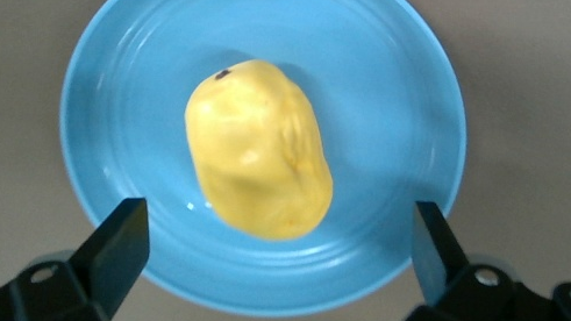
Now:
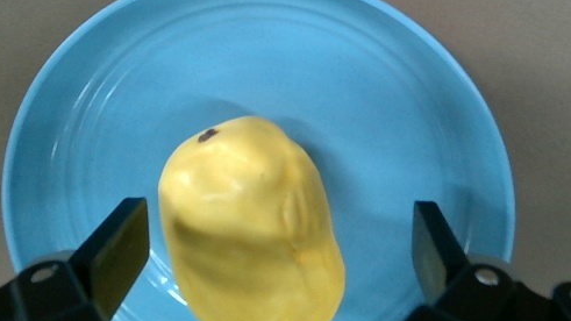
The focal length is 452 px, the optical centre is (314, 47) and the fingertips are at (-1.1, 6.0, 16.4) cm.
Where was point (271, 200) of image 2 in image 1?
[274, 123]
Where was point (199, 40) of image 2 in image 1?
[214, 0]
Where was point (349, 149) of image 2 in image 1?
[336, 89]
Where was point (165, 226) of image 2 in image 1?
[191, 143]
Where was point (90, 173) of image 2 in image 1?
[126, 110]
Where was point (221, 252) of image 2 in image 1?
[235, 163]
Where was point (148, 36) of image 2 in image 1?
out of view
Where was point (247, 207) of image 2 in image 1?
[255, 127]
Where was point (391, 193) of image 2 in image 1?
[371, 127]
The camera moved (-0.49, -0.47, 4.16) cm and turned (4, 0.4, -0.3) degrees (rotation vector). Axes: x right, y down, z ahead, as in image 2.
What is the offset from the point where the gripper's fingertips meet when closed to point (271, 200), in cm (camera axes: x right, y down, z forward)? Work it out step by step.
Match in image 1: (274, 123)
Lens distortion: small
With the camera's turn undone = (274, 123) rotated by (-4, -0.4, 0.3) degrees = (270, 156)
Shift in y = 156 - 200 = -44 px
Pixels from centre = 156 - 47 = 109 px
Depth = (focal length · move down - pixels from centre · move ahead) / shift = (452 · (-0.47) - 109 · 4.16) / (-44) = (-212.44 - 453.44) / (-44) = -665.88 / (-44) = 15.1 cm
Right of the camera = (x - centre x) · depth / focal length = (271 - 314) · 15.1 / 452 = -1.4 cm
Down from the camera = (y - centre y) · depth / focal length = (200 - 47) · 15.1 / 452 = 5.1 cm
Offset = (right, down, depth) - fingertips = (-1.4, 5.1, 15.1) - (-1.1, 6.0, 16.4) = (-0.3, -0.9, -1.3) cm
Between the fingers? yes
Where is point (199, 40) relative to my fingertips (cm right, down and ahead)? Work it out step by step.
Match in image 1: (214, 0)
Lens distortion: small
With the camera's turn undone = (214, 0) rotated by (-4, -0.4, 0.3) degrees = (211, 31)
Shift in x = 211 - 199 = 12 px
Pixels from centre = 211 - 314 = -103 px
Depth = (focal length · move right - pixels from centre · move ahead) / shift = (452 · (-0.49) - (-103) · 4.16) / 12 = (-221.48 - (-428.48)) / 12 = 207 / 12 = 17.2 cm
Right of the camera = (x - centre x) · depth / focal length = (199 - 314) · 17.2 / 452 = -4.4 cm
Down from the camera = (y - centre y) · depth / focal length = (40 - 47) · 17.2 / 452 = -0.3 cm
Offset = (right, down, depth) - fingertips = (-4.4, -0.3, 17.2) - (-1.1, 6.0, 16.4) = (-3.3, -6.3, 0.8) cm
Between the fingers? no
